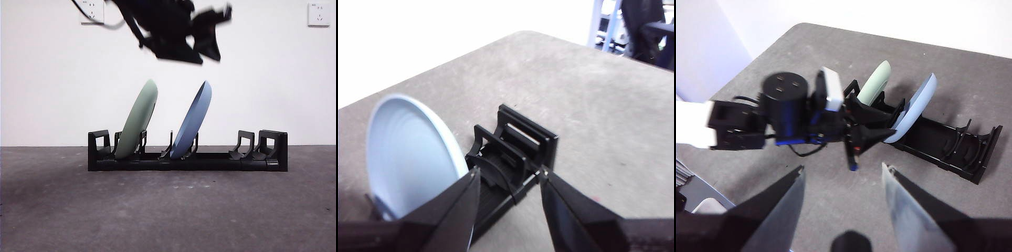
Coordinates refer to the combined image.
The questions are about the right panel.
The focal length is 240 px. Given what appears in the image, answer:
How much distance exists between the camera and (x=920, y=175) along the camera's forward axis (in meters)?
0.57

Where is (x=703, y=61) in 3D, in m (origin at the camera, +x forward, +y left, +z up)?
(1.399, 0.851, 0.378)

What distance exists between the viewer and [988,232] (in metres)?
0.06

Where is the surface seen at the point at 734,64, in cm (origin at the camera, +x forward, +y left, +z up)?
(156.9, 74.6, 40.2)

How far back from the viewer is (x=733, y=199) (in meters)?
0.63

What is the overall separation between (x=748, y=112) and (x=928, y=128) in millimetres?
460

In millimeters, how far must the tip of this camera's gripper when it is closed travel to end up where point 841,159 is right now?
511

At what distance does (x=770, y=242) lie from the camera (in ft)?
0.27

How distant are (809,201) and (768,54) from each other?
706mm

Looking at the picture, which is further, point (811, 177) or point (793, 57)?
point (793, 57)

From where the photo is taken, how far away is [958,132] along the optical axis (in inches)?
23.13

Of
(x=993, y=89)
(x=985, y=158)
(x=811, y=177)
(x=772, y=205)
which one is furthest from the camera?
(x=993, y=89)

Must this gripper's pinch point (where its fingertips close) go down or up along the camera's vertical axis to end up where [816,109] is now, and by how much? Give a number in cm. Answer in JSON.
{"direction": "up", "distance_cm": 4.9}

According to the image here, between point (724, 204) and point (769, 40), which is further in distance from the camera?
point (769, 40)

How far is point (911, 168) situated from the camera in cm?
58.5

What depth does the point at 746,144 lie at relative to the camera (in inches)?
14.19

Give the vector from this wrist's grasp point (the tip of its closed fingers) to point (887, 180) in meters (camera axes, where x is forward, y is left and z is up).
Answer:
(-0.013, -0.020, -0.002)

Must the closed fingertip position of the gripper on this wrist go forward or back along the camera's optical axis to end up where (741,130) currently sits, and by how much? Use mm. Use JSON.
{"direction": "forward", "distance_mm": 208}

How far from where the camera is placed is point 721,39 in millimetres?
1432

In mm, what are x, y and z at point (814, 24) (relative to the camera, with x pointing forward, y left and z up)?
(1102, 155, 468)

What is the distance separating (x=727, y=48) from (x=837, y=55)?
0.93 meters

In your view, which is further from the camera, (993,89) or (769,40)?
(769,40)

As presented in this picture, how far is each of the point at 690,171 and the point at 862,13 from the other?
0.81 m

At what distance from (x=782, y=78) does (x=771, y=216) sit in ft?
0.89

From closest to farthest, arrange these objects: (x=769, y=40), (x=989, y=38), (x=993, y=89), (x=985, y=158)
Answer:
(x=985, y=158) → (x=993, y=89) → (x=989, y=38) → (x=769, y=40)

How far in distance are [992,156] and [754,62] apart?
0.92 metres

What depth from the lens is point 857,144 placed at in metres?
0.39
